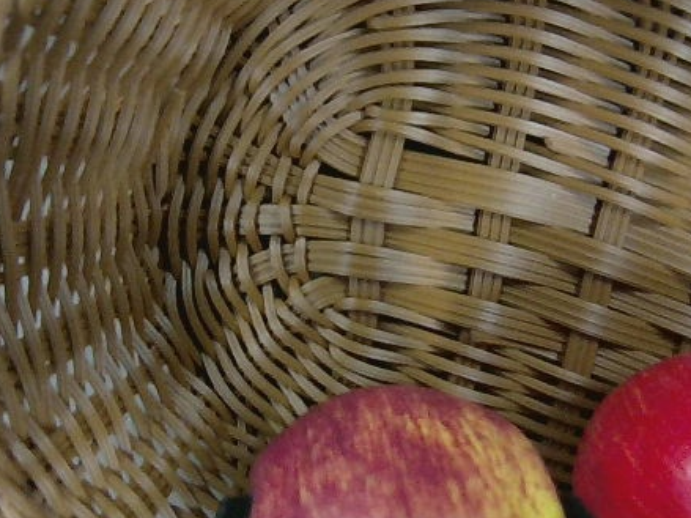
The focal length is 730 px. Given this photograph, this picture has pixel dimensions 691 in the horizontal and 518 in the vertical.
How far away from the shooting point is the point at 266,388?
202 mm

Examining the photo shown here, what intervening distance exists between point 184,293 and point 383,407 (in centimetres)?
7.2

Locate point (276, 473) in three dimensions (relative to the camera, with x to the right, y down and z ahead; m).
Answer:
(-0.014, 0.043, 0.145)

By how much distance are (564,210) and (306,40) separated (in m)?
0.080

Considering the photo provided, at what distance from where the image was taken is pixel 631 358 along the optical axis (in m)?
0.199

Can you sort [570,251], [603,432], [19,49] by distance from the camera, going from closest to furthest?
[19,49] → [603,432] → [570,251]

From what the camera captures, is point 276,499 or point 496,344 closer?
point 276,499

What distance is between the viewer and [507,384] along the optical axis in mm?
201

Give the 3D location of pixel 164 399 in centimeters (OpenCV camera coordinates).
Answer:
(-4.8, 3.7, 19.4)

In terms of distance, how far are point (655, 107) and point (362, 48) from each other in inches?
3.02

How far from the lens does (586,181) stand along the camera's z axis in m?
0.190

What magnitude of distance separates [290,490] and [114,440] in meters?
0.062

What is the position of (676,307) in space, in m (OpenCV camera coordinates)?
(0.089, 0.013, 0.196)

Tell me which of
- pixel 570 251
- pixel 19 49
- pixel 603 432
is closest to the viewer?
pixel 19 49

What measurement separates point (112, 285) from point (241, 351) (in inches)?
1.54

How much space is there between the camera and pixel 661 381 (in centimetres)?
16.5

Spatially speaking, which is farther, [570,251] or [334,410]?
[570,251]

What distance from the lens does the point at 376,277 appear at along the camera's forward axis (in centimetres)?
19.5

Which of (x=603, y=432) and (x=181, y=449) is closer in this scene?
(x=603, y=432)

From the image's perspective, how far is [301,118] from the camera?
18.8 centimetres

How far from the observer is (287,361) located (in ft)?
0.658

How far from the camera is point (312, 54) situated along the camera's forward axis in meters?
0.184

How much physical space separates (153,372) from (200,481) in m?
0.032
